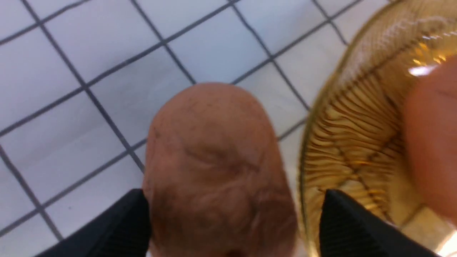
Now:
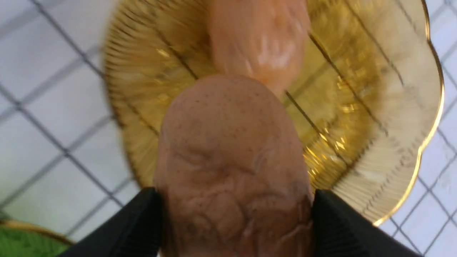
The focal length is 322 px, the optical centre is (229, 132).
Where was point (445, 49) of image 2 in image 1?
out of view
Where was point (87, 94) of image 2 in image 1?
hidden
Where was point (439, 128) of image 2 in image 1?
out of view
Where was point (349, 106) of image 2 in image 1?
out of view
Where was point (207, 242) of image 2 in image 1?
moved
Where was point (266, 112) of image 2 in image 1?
moved
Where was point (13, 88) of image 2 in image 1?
hidden
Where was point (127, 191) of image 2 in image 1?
out of view
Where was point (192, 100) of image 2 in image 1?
moved
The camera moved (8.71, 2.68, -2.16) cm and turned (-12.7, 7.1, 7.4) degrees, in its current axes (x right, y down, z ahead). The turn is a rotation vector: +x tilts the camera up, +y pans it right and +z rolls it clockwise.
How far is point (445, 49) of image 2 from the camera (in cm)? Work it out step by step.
Match in image 1: out of view, so can't triangulate
Depth ≈ 30.2 cm
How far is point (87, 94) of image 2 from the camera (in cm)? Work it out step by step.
Match in image 1: hidden, so can't triangulate
Depth ≈ 19.9 cm
